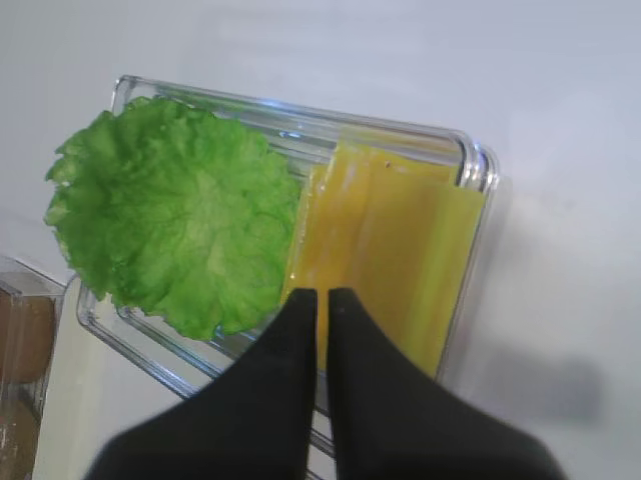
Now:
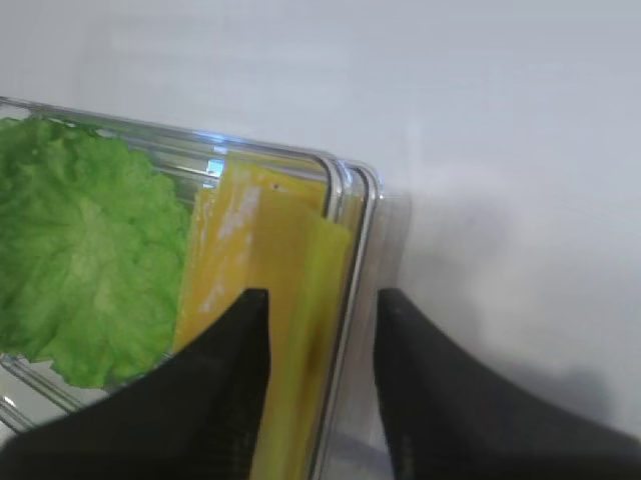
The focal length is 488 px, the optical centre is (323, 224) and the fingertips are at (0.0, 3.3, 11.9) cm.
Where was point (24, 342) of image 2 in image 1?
[142, 296]
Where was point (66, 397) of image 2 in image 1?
[178, 346]
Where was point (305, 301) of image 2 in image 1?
[430, 272]
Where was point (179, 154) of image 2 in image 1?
[290, 135]
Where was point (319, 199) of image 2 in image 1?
[450, 173]
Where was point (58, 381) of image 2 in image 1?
[171, 332]
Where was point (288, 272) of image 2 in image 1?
[408, 246]
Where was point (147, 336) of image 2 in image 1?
[254, 297]
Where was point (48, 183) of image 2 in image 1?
[170, 157]
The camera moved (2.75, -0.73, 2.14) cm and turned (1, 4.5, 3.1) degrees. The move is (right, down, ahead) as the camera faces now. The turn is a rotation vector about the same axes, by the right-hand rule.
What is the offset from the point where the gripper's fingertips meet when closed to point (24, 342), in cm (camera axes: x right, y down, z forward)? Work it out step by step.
Same point in image 1: (142, 296)
Lens distortion: small
Corrected for the turn = (142, 296) rotated by (-1, -4.5, -3.1) degrees = (101, 318)
Parallax in x = 101 - 24 = 77 px
Pixels from centre = 101 - 323 = -222 px
Depth = (focal length · move right - pixels from centre · move ahead) / parallax = (488 · 2.75 - (-222) · 2.14) / 77 = (1342 - (-475.08)) / 77 = 1817.08 / 77 = 23.6 cm
Right of the camera ≈ -14.3 cm
Down from the camera ≈ 5.6 cm
Offset = (right, down, depth) - fingertips = (-14.3, 5.6, 23.6) - (0.0, 3.3, 11.9) = (-14.3, 2.3, 11.7) cm
Between the fingers? no
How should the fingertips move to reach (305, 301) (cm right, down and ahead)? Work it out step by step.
Same point in image 1: (430, 272)
Lens distortion: small
Corrected for the turn = (430, 272) rotated by (-1, -4.5, -3.1) degrees = (393, 275)
Parallax in x = 393 - 305 = 88 px
Pixels from centre = 393 - 323 = 70 px
Depth = (focal length · move right - pixels from centre · move ahead) / parallax = (488 · 2.75 - 70 · 2.14) / 88 = (1342 - 149.8) / 88 = 1192.2 / 88 = 13.5 cm
Right of the camera = (x - centre x) · depth / focal length = (305 - 323) · 13.5 / 488 = -0.5 cm
Down from the camera = (y - centre y) · depth / focal length = (301 - 224) · 13.5 / 488 = 2.1 cm
Offset = (right, down, depth) - fingertips = (-0.5, 2.1, 13.5) - (0.0, 3.3, 11.9) = (-0.5, -1.2, 1.6) cm
Between the fingers? no
